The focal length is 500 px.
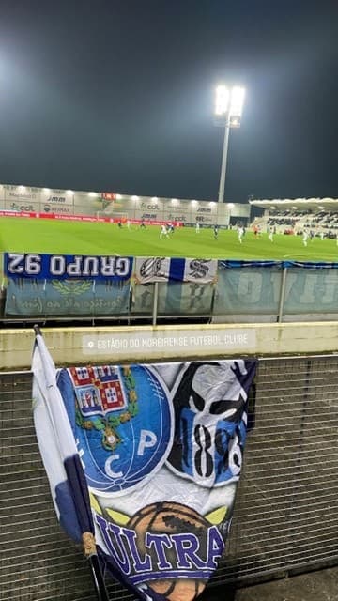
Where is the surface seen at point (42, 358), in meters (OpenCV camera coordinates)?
(-0.80, 0.37, 3.18)

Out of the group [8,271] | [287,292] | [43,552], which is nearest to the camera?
[43,552]

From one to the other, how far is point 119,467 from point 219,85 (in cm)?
6338

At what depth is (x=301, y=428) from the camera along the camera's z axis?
4.85 metres

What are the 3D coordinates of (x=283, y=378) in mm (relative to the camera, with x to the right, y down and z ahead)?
(1463, 1005, 6395)

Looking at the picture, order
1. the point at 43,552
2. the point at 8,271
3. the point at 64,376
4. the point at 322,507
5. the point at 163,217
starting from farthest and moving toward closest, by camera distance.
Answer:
1. the point at 163,217
2. the point at 8,271
3. the point at 322,507
4. the point at 43,552
5. the point at 64,376

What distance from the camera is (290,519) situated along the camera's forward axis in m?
5.10

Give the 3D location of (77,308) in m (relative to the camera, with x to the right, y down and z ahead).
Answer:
(-1.94, 0.17, 10.59)

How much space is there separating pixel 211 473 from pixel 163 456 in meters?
0.43

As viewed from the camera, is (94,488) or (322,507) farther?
(322,507)

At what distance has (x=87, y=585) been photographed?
4.31 meters

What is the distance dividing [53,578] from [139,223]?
222 feet

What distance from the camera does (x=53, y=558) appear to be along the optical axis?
4426mm

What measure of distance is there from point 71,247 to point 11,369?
18100mm

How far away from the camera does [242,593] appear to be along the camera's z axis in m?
4.51

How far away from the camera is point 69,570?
14.3ft

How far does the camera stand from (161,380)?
3648 millimetres

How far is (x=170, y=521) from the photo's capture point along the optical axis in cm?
367

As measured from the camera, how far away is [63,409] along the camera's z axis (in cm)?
287

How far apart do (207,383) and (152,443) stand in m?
0.60

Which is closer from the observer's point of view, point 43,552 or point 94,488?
point 94,488

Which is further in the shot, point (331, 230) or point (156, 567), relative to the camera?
point (331, 230)

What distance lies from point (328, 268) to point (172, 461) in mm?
9167
